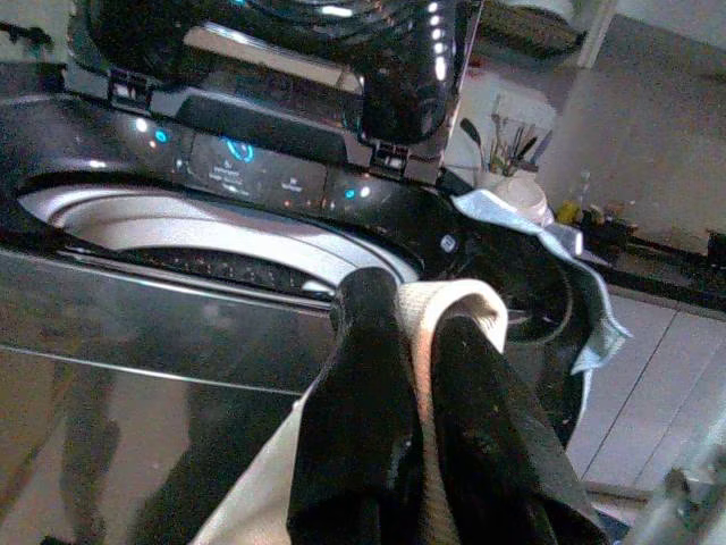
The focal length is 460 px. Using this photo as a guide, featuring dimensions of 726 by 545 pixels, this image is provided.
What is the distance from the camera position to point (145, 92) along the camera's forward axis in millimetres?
560

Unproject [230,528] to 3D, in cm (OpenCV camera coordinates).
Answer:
(-2.5, 5.0, 8.8)

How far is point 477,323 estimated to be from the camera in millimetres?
82

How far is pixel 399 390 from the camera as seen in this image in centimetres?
6.4

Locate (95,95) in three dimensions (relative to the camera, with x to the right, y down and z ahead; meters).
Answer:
(-0.318, -0.204, 0.547)

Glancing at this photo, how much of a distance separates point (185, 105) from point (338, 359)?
23.35 inches

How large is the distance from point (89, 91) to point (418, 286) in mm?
604

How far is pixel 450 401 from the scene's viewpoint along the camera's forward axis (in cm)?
6.4

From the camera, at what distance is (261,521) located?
0.254ft

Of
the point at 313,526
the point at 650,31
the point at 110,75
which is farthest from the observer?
the point at 650,31

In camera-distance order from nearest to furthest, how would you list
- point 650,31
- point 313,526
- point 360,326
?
point 313,526, point 360,326, point 650,31

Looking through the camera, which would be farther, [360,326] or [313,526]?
[360,326]

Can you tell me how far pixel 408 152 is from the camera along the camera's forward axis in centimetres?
63.0

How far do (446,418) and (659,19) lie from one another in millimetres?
1484

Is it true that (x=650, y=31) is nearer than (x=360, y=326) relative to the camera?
No

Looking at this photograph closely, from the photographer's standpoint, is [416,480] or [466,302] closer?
[416,480]

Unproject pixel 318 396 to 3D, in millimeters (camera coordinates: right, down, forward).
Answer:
(-6, 19, 67)

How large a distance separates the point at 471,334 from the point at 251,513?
0.051m

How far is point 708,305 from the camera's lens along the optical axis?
2.900 feet

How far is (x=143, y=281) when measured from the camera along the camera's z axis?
21.9 cm

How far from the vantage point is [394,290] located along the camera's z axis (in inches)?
3.56

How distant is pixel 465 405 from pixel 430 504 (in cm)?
1.4

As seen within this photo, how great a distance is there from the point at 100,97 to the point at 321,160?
277 millimetres
